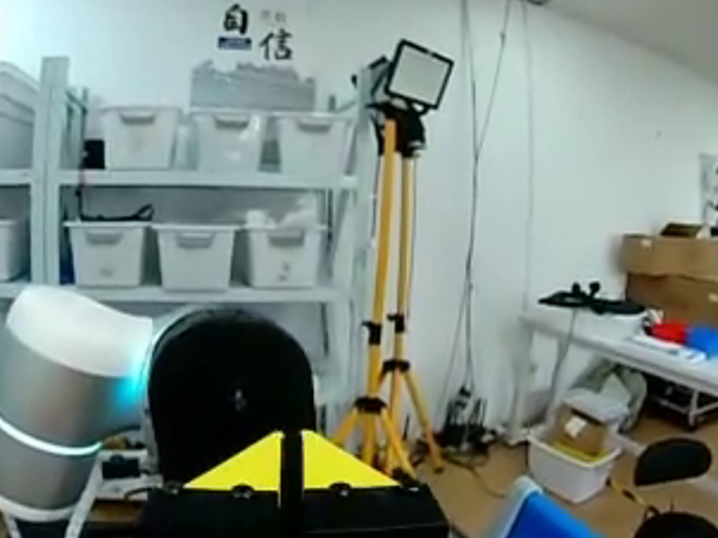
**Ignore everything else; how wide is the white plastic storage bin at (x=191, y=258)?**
It's about 24.8 cm across.

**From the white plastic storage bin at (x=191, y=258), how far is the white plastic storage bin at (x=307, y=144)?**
That's roughly 59.8 cm.

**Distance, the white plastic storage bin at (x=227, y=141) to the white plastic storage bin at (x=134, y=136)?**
roughly 33.9 cm

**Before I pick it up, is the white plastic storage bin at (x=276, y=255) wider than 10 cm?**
yes

